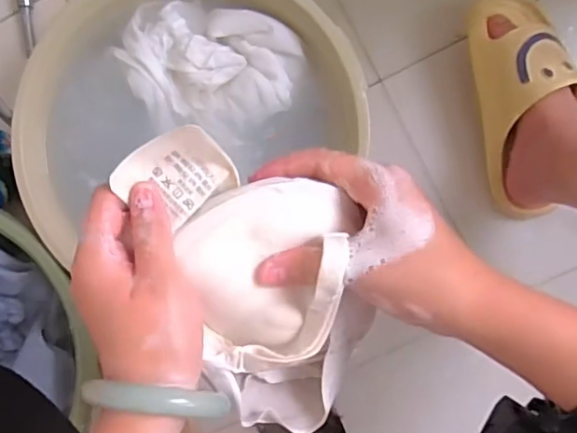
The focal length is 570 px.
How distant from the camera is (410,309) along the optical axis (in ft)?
0.95

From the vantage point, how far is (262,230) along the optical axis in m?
0.30

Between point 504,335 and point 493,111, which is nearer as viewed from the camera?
point 504,335

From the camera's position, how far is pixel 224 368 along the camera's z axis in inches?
12.22

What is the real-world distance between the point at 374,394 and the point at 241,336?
1.509 feet

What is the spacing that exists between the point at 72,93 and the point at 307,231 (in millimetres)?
404

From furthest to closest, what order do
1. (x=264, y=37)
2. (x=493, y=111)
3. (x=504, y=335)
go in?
(x=493, y=111)
(x=264, y=37)
(x=504, y=335)

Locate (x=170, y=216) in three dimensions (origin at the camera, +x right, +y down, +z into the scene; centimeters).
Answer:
(-6.3, 0.0, 29.3)

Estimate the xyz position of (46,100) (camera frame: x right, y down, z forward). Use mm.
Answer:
(-260, -124, 585)

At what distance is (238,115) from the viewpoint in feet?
2.02

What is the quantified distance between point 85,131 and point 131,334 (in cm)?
40.8

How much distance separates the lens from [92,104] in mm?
607

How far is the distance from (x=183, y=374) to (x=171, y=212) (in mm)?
83

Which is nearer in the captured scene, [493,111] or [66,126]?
[66,126]

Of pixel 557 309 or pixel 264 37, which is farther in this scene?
pixel 264 37

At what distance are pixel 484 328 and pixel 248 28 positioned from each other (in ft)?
1.38

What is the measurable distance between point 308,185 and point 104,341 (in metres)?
0.13

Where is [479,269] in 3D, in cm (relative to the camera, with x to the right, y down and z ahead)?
(9.1, 2.6, 29.2)

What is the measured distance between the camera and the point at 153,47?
597mm

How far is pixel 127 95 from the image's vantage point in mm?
618

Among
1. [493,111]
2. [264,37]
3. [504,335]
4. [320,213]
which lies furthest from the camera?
[493,111]

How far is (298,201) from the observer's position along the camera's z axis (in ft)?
1.00

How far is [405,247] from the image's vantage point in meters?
0.29
